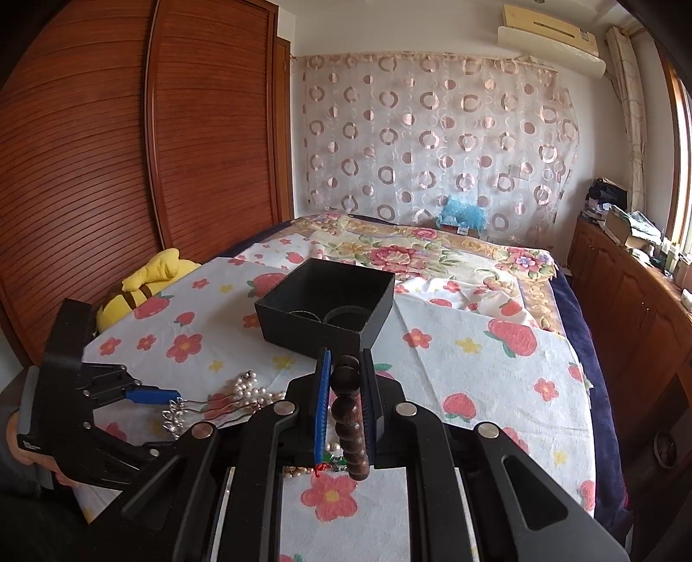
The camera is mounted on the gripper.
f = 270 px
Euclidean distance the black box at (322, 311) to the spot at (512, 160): 198.0 cm
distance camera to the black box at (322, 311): 36.6 cm
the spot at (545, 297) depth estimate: 86.9 cm
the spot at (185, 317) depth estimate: 35.8 cm
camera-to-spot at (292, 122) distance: 203.3 cm
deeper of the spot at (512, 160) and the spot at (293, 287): the spot at (512, 160)
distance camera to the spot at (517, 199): 162.4 cm
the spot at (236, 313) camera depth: 36.8 cm
